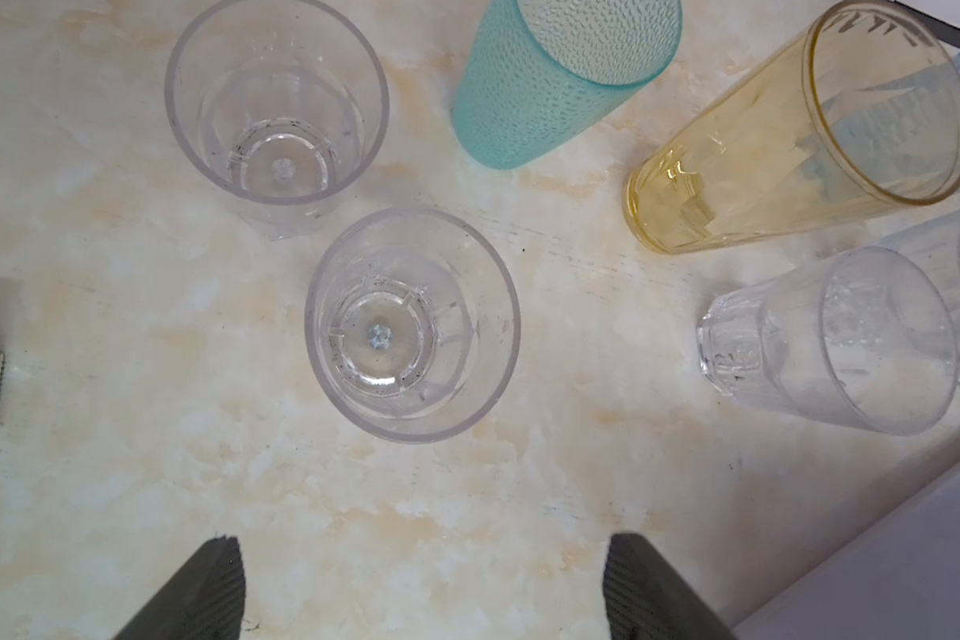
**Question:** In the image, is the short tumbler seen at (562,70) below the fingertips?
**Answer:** No.

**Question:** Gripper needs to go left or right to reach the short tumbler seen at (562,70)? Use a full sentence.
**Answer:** With the gripper as reference, the short tumbler seen at (562,70) sits to the right.

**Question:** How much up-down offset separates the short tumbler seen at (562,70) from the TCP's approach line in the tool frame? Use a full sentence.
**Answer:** Measured in the wrist cam image, the short tumbler seen at (562,70)'s vertical distance from the end effector's aim line is 59 mm up.

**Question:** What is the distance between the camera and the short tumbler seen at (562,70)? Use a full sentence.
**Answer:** The z-distance from the camera to the short tumbler seen at (562,70) is 210 mm.

